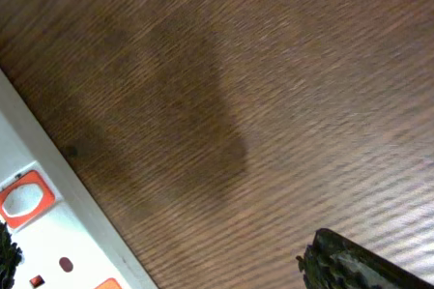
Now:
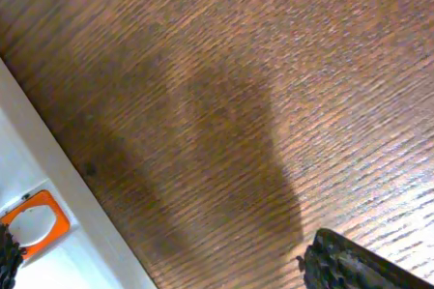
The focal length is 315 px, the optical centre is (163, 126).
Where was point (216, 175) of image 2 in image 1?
[175, 156]
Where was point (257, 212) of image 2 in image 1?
[208, 185]
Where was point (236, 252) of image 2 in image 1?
[192, 218]
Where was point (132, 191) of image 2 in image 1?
[108, 170]
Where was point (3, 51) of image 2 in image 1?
out of view
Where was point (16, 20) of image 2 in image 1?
[5, 25]
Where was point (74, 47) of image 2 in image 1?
[56, 49]
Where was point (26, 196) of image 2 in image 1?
[19, 175]
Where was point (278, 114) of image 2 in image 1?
[224, 106]
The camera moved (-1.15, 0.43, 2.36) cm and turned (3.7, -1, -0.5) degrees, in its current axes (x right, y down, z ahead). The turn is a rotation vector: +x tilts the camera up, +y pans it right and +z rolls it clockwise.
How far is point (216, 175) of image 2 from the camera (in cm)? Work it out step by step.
Same point in image 1: (175, 156)
Lens distortion: small
Without the rotation = (175, 156) rotated by (-3.7, 1, 0.5) degrees = (180, 177)
Parallax in x = 180 - 216 = -36 px
Pixels from centre = 180 - 163 = 17 px
Depth = (focal length * move right - pixels from centre * move ahead) / parallax = (315 * (-1.15) - 17 * 2.36) / (-36) = (-362.25 - 40.12) / (-36) = -402.37 / (-36) = 11.2 cm
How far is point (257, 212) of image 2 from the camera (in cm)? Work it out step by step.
Same point in image 1: (208, 185)
Lens distortion: small
Without the rotation = (208, 185) rotated by (-3.7, 1, 0.5) degrees = (214, 207)
Parallax in x = 214 - 257 = -43 px
Pixels from centre = 214 - 163 = 51 px
Depth = (focal length * move right - pixels from centre * move ahead) / parallax = (315 * (-1.15) - 51 * 2.36) / (-43) = (-362.25 - 120.36) / (-43) = -482.61 / (-43) = 11.2 cm
